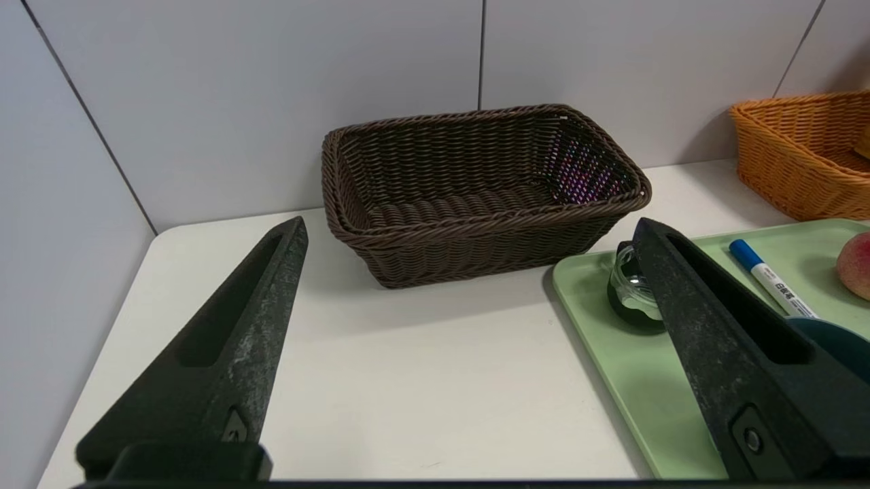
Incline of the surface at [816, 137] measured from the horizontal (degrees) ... 73
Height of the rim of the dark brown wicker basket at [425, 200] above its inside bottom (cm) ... 9.2
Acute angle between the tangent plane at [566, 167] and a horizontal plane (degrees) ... 78
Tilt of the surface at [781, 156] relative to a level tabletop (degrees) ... 65
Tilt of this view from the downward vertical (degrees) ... 49
